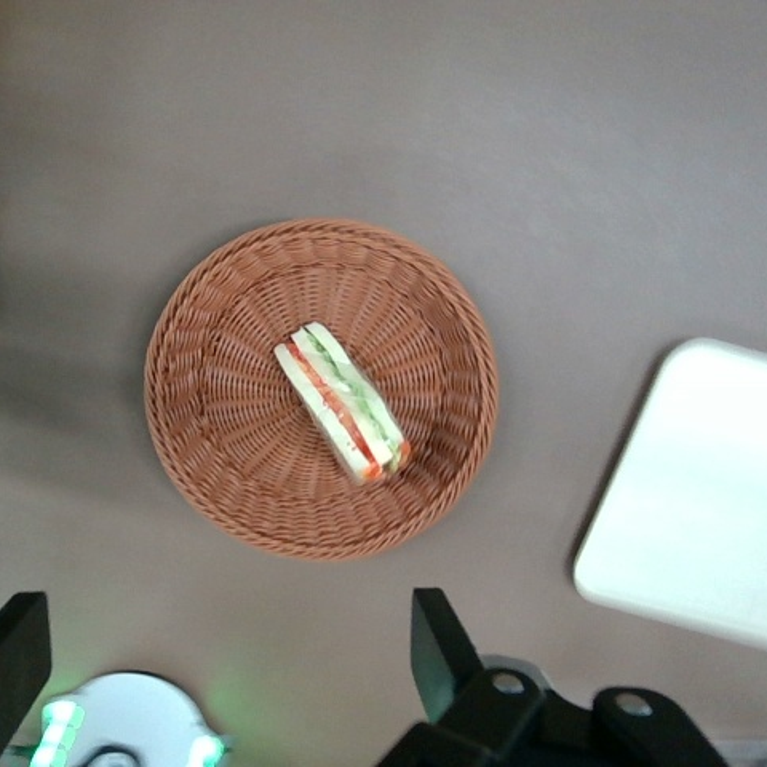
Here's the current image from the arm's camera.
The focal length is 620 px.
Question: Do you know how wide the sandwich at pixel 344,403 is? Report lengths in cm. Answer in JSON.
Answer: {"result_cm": 5.1}

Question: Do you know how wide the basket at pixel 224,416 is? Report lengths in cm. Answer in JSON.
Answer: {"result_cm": 29.2}

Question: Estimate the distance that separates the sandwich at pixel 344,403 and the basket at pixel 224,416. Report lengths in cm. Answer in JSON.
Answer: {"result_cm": 13.7}

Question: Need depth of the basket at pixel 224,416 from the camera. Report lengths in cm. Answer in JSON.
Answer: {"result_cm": 56.5}

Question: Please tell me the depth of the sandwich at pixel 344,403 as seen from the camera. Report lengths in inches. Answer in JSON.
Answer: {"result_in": 18.8}

